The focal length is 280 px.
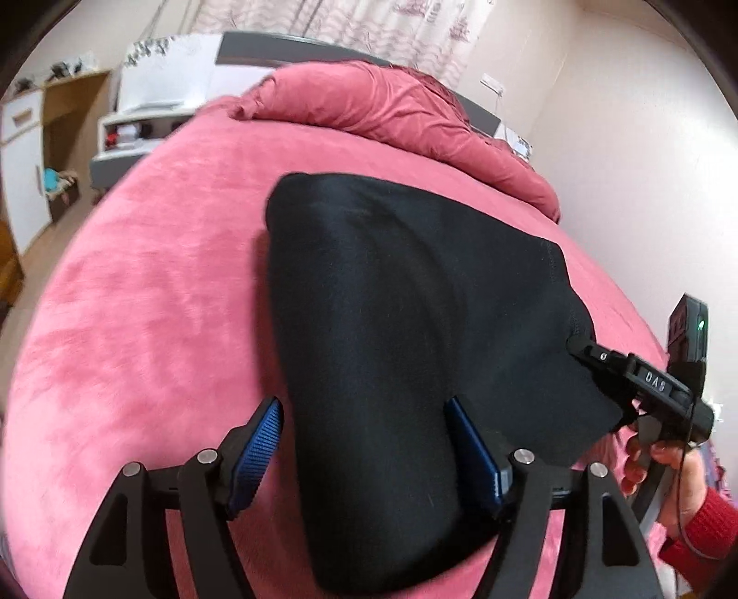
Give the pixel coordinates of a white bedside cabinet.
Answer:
[139, 134]

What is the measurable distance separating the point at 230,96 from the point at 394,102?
83.5 centimetres

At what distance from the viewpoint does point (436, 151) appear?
2.874ft

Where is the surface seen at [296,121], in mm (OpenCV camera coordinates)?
(-203, -602, 690)

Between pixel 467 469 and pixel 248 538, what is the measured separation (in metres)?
0.10

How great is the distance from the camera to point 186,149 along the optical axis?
0.38 meters

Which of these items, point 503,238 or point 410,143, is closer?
point 503,238

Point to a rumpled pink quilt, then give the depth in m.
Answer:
(392, 111), 0.771 m

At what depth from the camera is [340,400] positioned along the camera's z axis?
0.306 ft

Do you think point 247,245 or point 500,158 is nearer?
point 247,245

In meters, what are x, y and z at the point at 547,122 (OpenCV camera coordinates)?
(1.604, -1.727, 1.628)

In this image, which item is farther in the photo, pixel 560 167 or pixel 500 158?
pixel 560 167

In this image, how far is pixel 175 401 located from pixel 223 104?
1.21m

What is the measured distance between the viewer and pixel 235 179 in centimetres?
32.0

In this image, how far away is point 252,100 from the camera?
608 millimetres

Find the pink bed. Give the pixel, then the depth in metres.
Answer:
(139, 300), 0.160 metres

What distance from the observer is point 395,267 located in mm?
140

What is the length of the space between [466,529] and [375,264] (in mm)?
119

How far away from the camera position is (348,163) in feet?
1.65

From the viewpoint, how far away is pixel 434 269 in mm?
157
